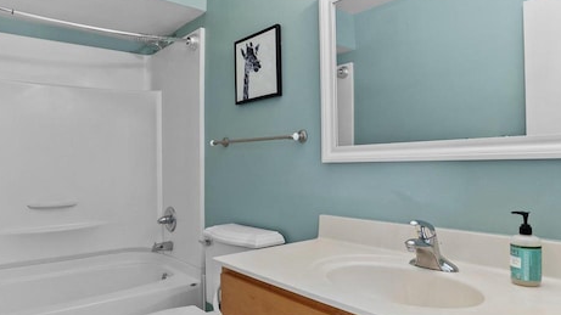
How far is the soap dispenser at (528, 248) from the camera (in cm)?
90.0
